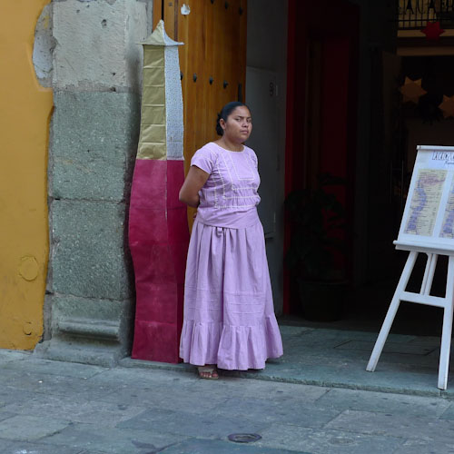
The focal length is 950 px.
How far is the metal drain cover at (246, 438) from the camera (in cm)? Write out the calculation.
Opposite edges: (227, 438), (261, 438)
Physical size ≈ 16.2 cm
Apparent size = 261 - 227 = 34 px
Distance = focal length * physical size / apparent size = 950 * 16.2 / 34 = 452.6 cm
